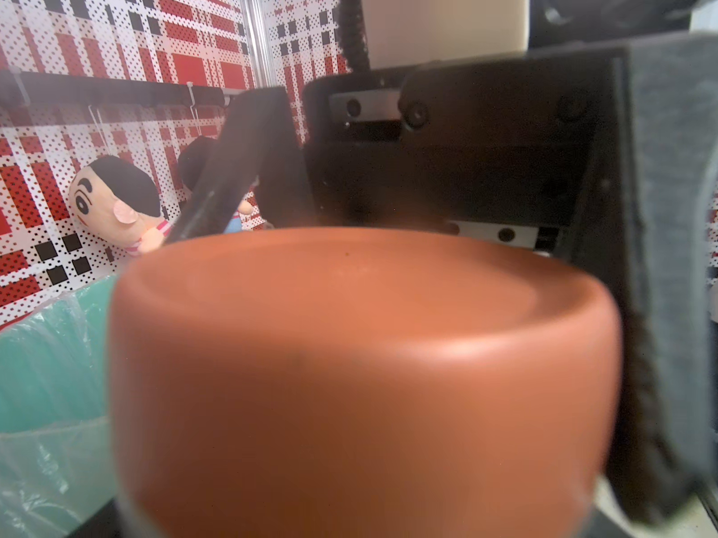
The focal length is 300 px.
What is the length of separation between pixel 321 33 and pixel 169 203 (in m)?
0.481

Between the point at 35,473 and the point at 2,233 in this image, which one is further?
the point at 2,233

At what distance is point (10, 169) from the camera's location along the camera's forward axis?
0.352m

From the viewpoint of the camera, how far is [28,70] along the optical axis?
35.5 cm

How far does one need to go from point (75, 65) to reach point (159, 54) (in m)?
0.142

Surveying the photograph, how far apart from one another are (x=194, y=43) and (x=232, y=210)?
0.679 metres

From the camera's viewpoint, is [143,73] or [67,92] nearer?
[67,92]

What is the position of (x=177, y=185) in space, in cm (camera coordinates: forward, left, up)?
(56.3, 34.8, 15.0)

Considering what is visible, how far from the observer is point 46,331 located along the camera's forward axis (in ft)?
0.793

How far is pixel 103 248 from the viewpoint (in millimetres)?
458

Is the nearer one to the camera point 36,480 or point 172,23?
point 36,480

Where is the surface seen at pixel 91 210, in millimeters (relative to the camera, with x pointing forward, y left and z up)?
(365, 337, 69)

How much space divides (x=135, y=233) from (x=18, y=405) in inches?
9.41

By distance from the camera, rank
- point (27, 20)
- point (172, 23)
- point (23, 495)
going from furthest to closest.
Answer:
1. point (172, 23)
2. point (27, 20)
3. point (23, 495)

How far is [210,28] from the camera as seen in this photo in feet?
1.949

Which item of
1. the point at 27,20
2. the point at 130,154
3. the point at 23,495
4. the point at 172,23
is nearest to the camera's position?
the point at 23,495

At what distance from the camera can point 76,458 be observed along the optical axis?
13.4 cm

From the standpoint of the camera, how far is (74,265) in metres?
0.425

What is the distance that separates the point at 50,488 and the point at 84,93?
1.478 feet

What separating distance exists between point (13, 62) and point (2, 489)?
464 millimetres

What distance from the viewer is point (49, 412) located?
0.232 m

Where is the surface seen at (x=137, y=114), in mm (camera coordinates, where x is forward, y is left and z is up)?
(481, 366, 238)

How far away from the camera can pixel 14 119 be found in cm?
35.1
